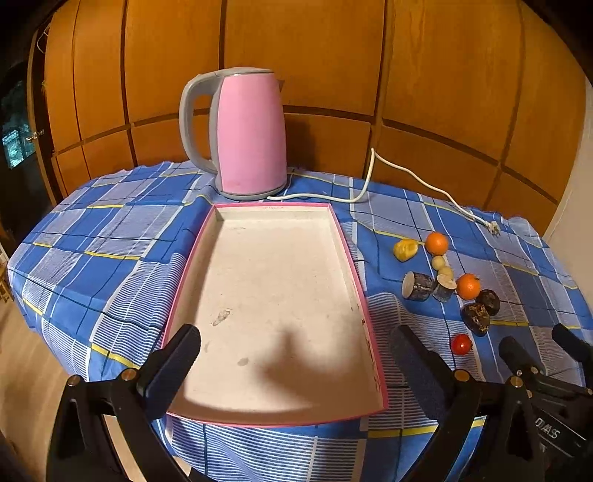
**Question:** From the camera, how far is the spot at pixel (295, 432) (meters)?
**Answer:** 0.15 meters

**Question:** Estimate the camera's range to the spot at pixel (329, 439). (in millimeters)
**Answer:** 143 millimeters

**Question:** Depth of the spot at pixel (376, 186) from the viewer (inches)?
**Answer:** 19 inches

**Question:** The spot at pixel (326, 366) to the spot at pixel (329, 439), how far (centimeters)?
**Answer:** 7 centimeters

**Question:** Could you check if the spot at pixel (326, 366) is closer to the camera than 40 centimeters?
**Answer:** yes

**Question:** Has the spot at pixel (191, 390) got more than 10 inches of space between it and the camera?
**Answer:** no

